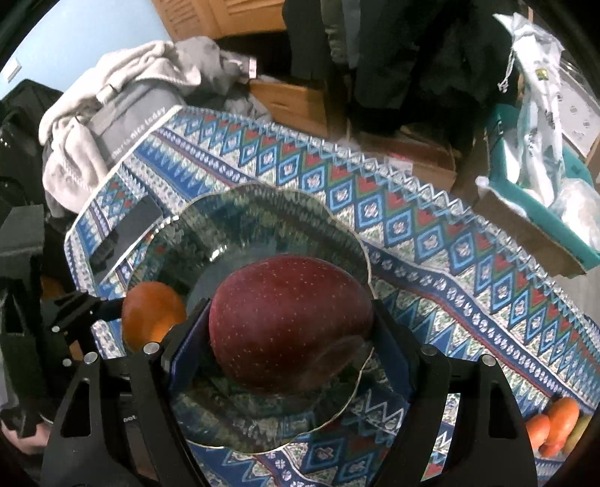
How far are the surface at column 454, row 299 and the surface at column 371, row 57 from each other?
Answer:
~38.5 cm
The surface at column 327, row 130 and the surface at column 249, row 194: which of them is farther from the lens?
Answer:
The surface at column 327, row 130
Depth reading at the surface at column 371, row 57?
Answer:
~28.3 cm
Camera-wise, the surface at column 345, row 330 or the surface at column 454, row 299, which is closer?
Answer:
The surface at column 345, row 330
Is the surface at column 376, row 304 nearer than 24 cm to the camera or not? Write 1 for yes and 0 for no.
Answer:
1
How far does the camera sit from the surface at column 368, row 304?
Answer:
~9.7 cm
